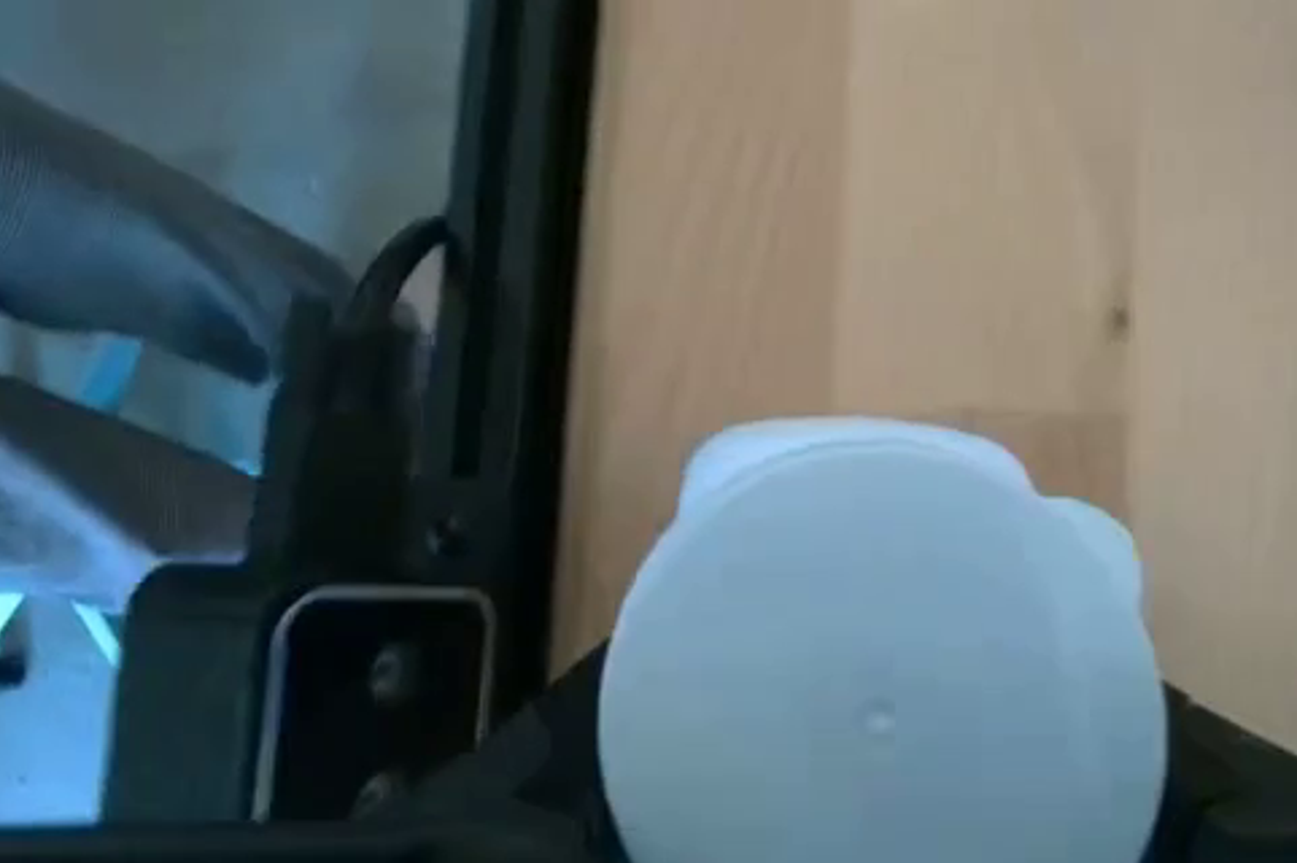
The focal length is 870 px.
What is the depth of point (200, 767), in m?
0.11
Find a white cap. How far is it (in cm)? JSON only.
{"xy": [883, 718], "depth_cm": 6.5}
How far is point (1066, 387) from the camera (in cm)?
13.6
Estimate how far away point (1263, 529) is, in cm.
12.7
